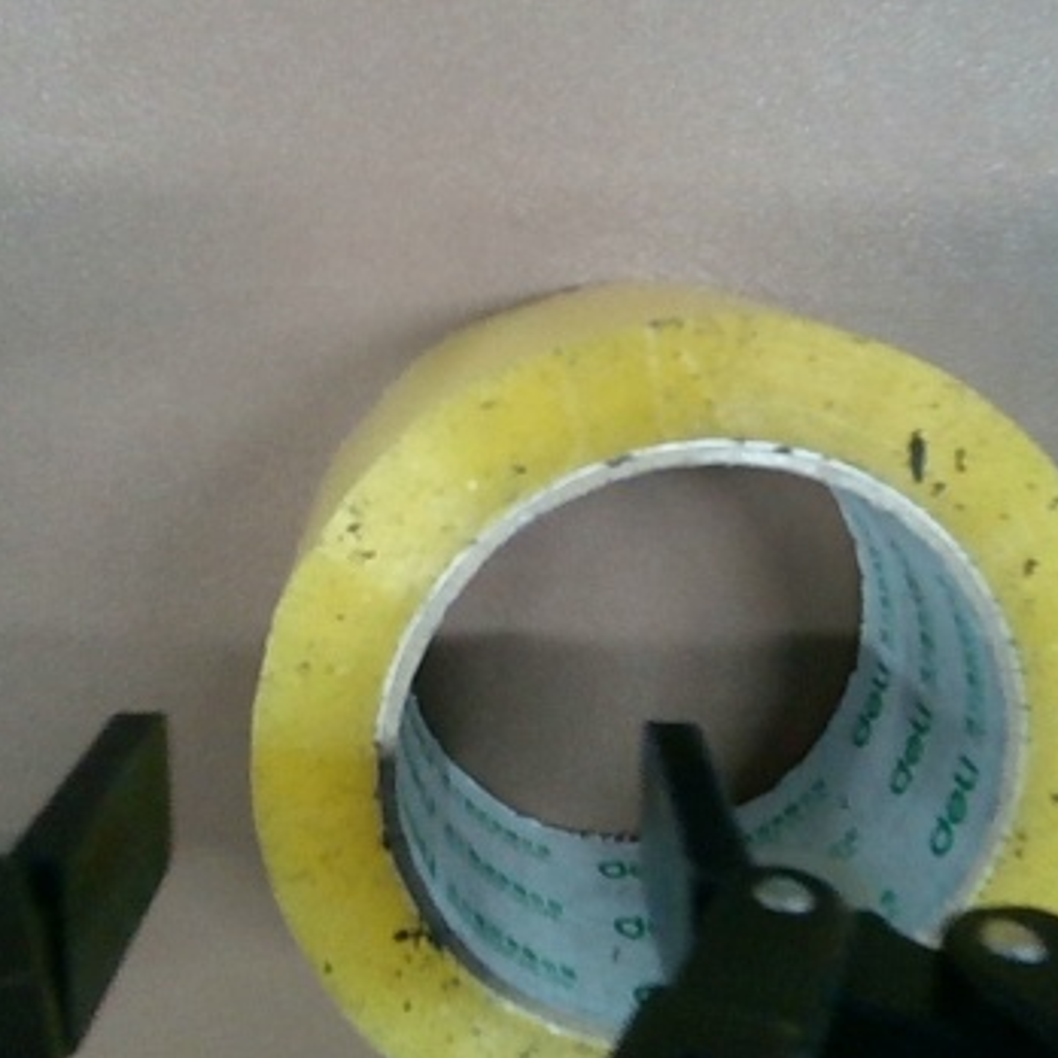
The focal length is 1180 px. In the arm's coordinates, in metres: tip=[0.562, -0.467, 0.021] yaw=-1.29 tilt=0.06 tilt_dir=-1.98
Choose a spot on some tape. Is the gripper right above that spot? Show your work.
Tape: pixel (478, 931)
Spot straight below the gripper: (403, 814)
Error right in the image ~ 0.011 m
Error up in the image ~ -0.010 m
Image right, in the arm's axes = (cos(yaw), sin(yaw)) = (cos(-1.29), sin(-1.29)) = (0.277, -0.961)
Image up, in the arm's axes = (-sin(yaw), cos(yaw)) = (0.961, 0.277)
Move = error right * image right + error up * image up = 0.011 * (0.277, -0.961) + (-0.010) * (0.961, 0.277) = (-0.007, -0.013) m
Target = tip + move = (0.562, -0.467) + (-0.007, -0.013) = (0.555, -0.480) m
Distance to move = sqrt((-0.007)**2 + (-0.013)**2) = 0.015 m
Lined up (within 0.02 m)? 0.015 < 0.02, so yes
